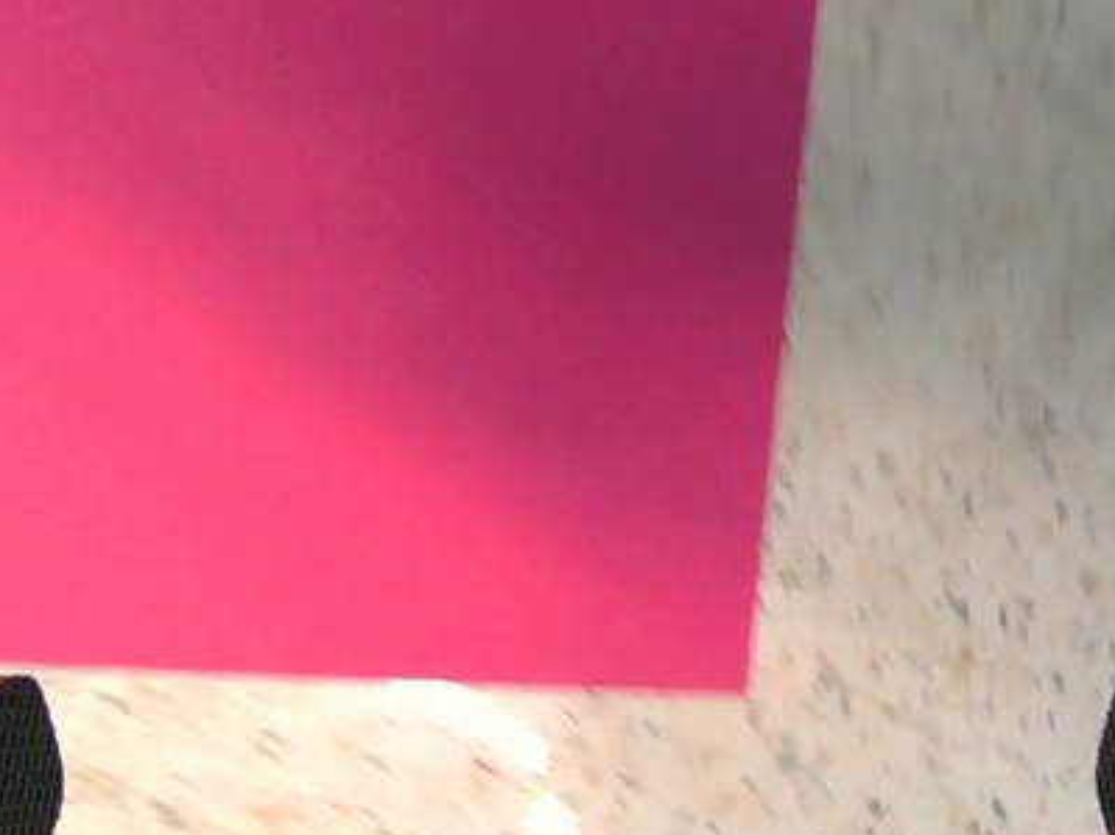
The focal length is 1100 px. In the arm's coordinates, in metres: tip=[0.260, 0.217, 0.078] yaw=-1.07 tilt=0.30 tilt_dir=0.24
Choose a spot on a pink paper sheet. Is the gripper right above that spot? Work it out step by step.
Pink paper sheet: at (238, 74)
Going straight down, the gripper lands at: (535, 465)
Offset right in the picture ≈ -0.042 m
Offset up in the picture ≈ 0.059 m
Picture right, in the arm's axes = (cos(yaw), sin(yaw)) = (cos(-1.07), sin(-1.07)) = (0.480, -0.877)
Picture up, in the arm's axes = (-sin(yaw), cos(yaw)) = (0.877, 0.480)
Move = offset right × picture right + offset up × picture up = -0.042 × (0.480, -0.877) + 0.059 × (0.877, 0.480) = (0.032, 0.065) m
Target = tip + move = (0.260, 0.217) + (0.032, 0.065) = (0.292, 0.282) m
Distance to move = √(0.032² + 0.065²) = 0.072 m
Lined up (within 0.02 m)? 0.072 ≥ 0.02, so no
